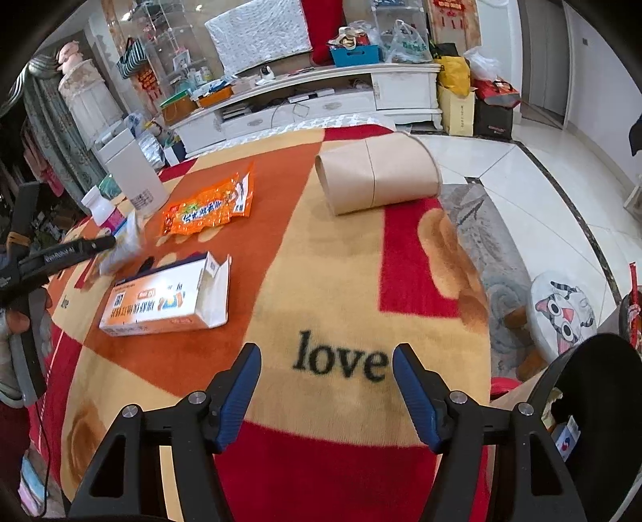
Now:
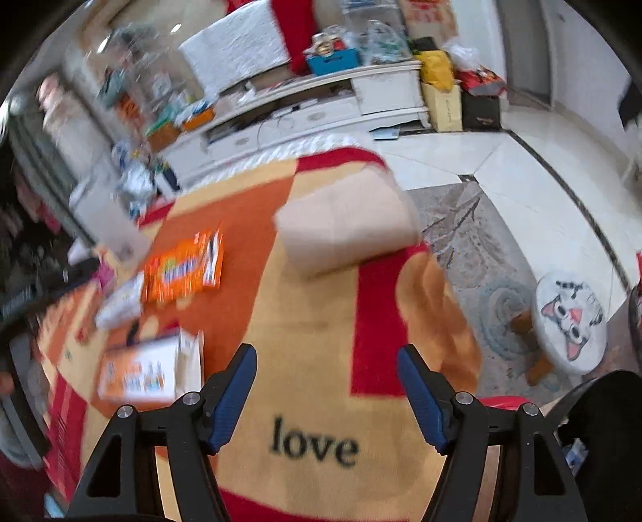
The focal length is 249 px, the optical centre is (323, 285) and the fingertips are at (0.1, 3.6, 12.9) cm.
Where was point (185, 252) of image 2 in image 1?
[207, 198]
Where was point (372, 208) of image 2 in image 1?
[404, 159]
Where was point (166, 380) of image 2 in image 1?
[187, 298]
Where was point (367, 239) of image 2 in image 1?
[398, 182]
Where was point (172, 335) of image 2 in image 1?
[195, 260]
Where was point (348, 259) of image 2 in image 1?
[377, 201]
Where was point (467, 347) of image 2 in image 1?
[478, 288]
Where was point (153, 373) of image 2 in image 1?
[172, 294]
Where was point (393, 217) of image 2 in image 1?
[421, 168]
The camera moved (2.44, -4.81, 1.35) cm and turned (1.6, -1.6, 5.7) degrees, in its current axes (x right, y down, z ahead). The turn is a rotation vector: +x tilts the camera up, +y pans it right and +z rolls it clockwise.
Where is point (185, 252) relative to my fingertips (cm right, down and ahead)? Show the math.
In image 1: (207, 198)
Lens distortion: too large to triangulate
Depth by eye ≈ 24.4 cm
Right of the camera ≈ -15.3 cm
Down from the camera ≈ -3.7 cm
Offset = (right, down, depth) − fingertips = (-15.3, -3.7, 24.4) − (0.1, 3.6, 12.9) = (-15.4, -7.3, 11.5) cm
Would the fingertips close on that exact spot? no
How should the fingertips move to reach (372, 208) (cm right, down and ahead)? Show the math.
In image 1: (404, 159)
Lens distortion: too large to triangulate
Depth by eye ≈ 14.9 cm
Right of the camera ≈ 3.1 cm
Down from the camera ≈ -4.9 cm
Offset = (right, down, depth) − fingertips = (3.1, -4.9, 14.9) − (0.1, 3.6, 12.9) = (3.0, -8.5, 2.0) cm
Would the fingertips close on that exact spot? no
